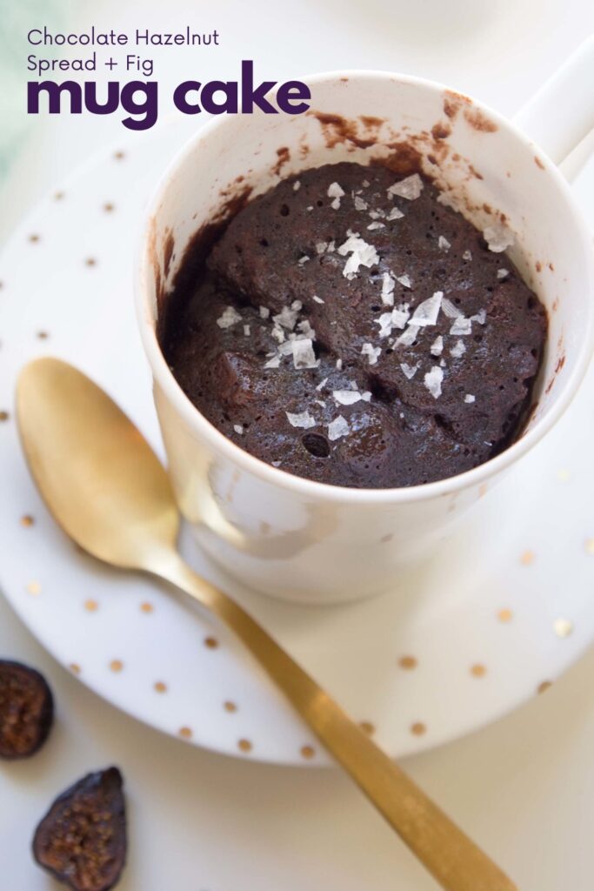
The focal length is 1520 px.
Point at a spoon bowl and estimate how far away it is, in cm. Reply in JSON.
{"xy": [95, 466], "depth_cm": 31.8}
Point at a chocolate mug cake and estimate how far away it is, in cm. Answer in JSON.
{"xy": [358, 331], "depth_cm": 28.9}
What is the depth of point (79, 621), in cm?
30.6
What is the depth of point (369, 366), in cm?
28.8
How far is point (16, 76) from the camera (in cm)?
35.6
